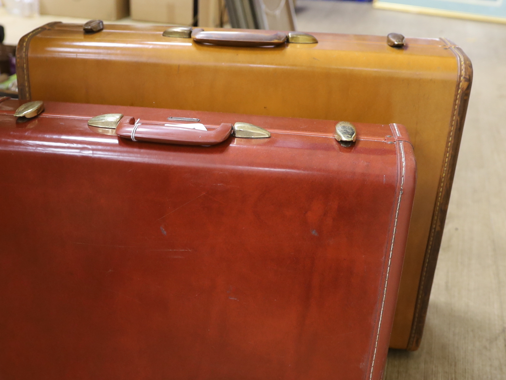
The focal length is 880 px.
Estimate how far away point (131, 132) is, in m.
1.05
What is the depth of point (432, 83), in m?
1.13
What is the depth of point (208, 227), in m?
1.06
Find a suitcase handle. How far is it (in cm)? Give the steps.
Location: (171, 133)
Opposite edges: (116, 129), (229, 137)
Size in the image = √((229 - 116)² + (137 - 129)²) = 113 px
Real size ≈ 13.5 cm
Distance from the camera = focal length · real size / size in the image = 880 · 13.5 / 113 = 105.1 cm
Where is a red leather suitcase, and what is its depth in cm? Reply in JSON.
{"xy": [181, 261], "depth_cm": 108.5}
